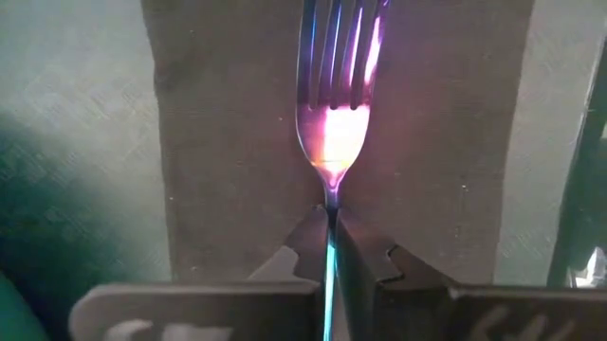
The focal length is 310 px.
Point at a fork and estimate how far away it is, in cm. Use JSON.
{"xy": [332, 118], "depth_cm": 9.9}
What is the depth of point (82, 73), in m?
0.104
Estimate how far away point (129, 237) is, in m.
0.115
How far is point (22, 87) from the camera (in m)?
0.106
